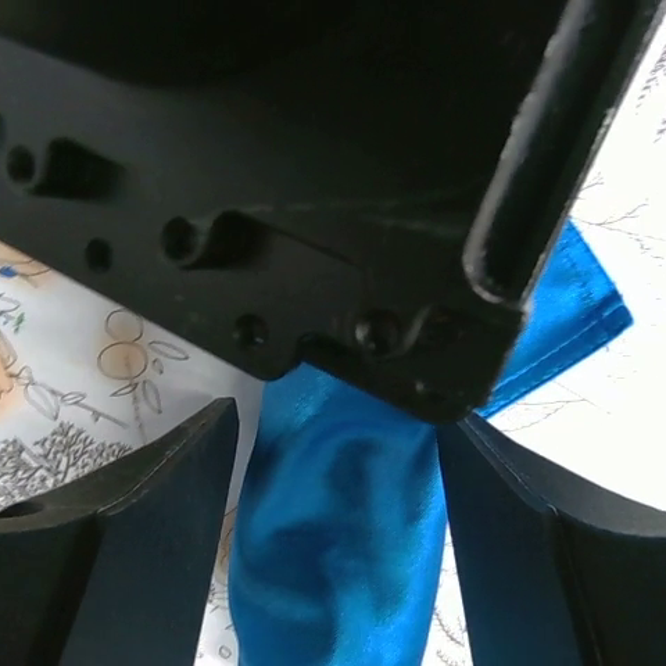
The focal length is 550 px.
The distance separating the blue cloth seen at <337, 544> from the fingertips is 36 millimeters.
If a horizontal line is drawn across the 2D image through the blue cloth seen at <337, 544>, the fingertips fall above it.
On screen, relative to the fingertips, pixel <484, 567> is lower.
